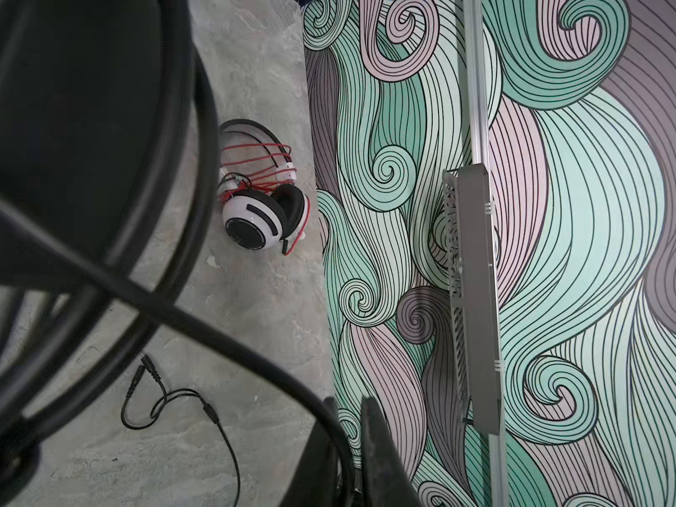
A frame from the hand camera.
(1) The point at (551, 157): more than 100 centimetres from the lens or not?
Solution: no
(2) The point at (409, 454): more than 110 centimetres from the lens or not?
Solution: no
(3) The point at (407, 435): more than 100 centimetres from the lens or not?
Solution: no
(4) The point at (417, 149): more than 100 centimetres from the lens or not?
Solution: no
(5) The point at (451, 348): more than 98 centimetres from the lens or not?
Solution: no
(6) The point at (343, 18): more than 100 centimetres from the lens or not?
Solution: no
